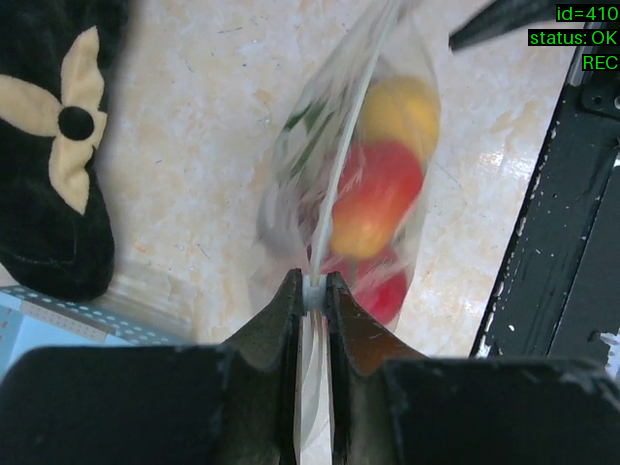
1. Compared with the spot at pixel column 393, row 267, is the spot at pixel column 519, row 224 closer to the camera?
no
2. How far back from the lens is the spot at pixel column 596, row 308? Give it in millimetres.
354
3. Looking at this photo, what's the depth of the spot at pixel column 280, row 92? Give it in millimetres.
379
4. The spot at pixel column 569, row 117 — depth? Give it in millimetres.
358
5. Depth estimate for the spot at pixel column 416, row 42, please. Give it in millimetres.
366
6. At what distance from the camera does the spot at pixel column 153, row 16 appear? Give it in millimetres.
387
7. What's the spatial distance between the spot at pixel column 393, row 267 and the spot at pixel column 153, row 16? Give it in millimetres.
359
